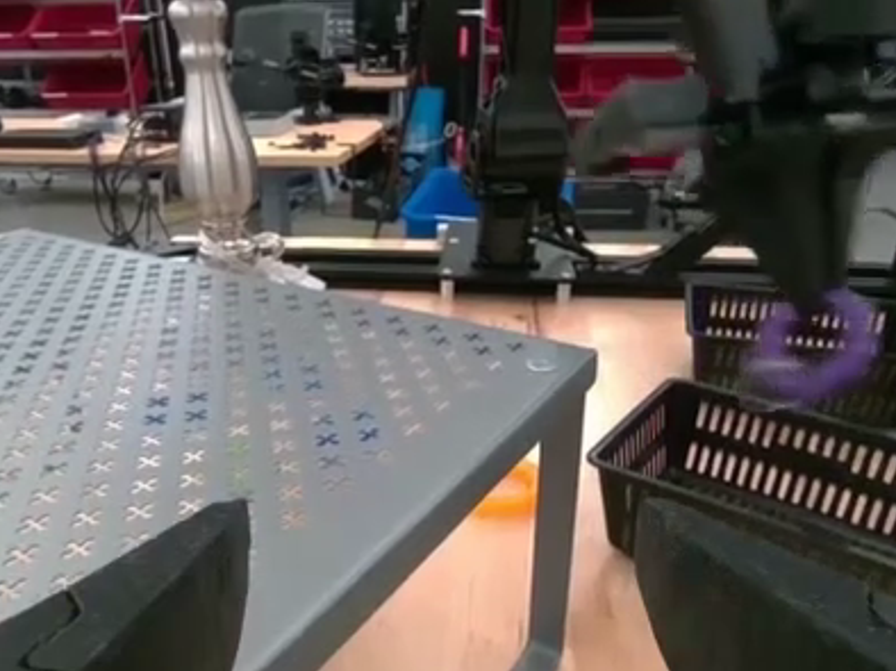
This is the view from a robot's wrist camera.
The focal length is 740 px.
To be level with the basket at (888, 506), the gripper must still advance 220 mm.
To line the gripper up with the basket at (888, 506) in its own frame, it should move 234 mm to the right and 109 mm down.
